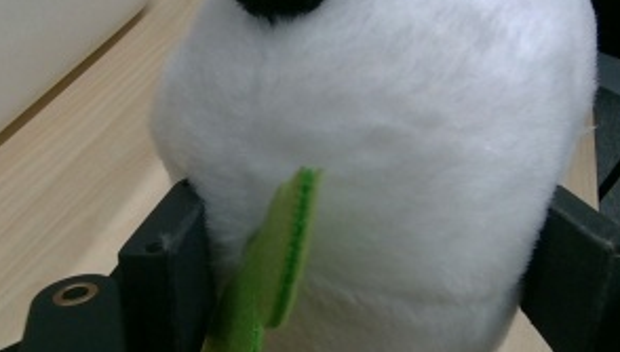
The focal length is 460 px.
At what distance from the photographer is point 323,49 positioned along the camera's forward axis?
6.9 centimetres

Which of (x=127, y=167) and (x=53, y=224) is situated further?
(x=127, y=167)

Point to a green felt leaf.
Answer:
[264,277]

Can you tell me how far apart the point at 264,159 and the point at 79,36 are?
250 millimetres

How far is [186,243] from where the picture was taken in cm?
7.5

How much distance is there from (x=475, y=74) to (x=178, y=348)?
62 millimetres

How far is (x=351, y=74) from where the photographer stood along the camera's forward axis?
6.8 cm

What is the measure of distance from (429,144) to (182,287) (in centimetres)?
4.5

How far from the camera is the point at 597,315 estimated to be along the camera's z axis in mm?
69

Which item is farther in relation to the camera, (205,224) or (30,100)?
(30,100)

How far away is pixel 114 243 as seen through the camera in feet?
0.73

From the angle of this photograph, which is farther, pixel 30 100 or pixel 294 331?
pixel 30 100

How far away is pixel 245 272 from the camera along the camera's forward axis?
0.08m

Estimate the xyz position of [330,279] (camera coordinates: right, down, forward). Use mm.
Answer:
(3, 18, 78)

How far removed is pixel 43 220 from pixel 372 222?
0.21 m

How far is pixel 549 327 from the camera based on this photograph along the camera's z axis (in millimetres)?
80

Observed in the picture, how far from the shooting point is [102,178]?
24.5 cm

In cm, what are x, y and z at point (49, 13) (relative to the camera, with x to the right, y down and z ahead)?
(-14.0, -8.8, 24.6)
